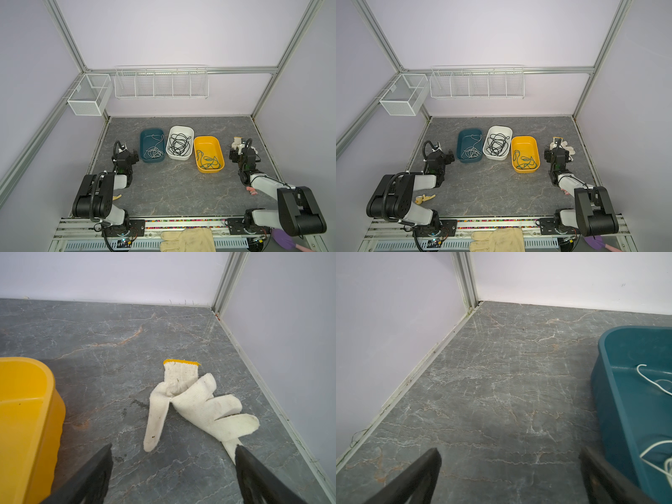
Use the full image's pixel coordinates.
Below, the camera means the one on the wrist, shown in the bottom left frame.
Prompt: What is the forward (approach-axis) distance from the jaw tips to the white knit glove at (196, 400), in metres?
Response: 0.109 metres

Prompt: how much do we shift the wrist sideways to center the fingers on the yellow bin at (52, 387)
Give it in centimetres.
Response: left 12.3 centimetres

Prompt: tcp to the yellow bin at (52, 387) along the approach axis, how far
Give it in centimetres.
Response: 6.4 centimetres

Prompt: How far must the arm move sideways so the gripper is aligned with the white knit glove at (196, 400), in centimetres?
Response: right 3.7 centimetres

